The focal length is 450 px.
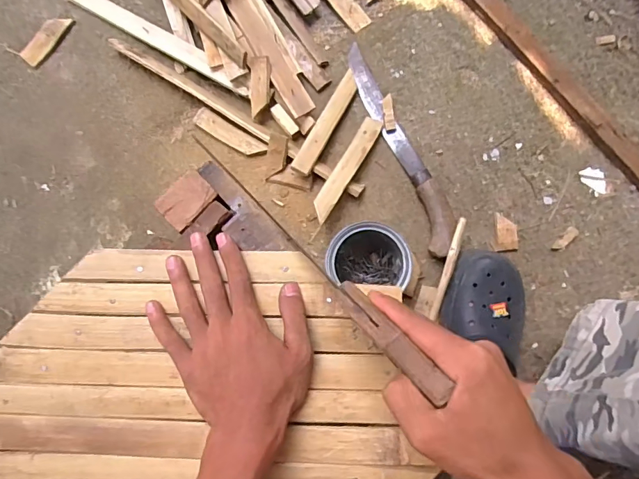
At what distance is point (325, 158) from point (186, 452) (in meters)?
0.471

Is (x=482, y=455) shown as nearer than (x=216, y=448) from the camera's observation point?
Yes

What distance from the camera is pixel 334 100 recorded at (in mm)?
694

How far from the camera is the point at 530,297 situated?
687mm

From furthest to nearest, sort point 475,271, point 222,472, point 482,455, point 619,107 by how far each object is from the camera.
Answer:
point 619,107
point 475,271
point 222,472
point 482,455

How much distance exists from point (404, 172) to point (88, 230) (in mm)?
510

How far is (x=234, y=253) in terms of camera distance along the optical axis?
390 mm

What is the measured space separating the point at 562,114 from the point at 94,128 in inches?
29.05

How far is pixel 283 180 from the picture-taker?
27.36 inches

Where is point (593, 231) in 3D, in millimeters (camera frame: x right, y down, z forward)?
(414, -11, 697)

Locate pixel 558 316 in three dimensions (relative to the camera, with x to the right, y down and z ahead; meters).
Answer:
(0.359, 0.116, 0.684)

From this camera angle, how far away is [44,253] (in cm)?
70.0

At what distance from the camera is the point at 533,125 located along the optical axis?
2.336 feet

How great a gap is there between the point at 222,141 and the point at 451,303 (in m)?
0.423

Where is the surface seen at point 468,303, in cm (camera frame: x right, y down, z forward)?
(20.2, 8.7, 61.6)

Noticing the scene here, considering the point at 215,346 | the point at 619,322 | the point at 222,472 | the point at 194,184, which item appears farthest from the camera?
the point at 619,322

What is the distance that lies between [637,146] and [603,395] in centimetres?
43.4

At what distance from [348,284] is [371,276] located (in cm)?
33.0

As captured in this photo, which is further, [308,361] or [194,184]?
[194,184]

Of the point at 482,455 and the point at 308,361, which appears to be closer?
the point at 482,455

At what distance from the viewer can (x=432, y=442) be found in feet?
0.877

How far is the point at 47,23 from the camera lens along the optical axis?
2.391 ft

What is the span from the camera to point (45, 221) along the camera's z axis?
70.9cm
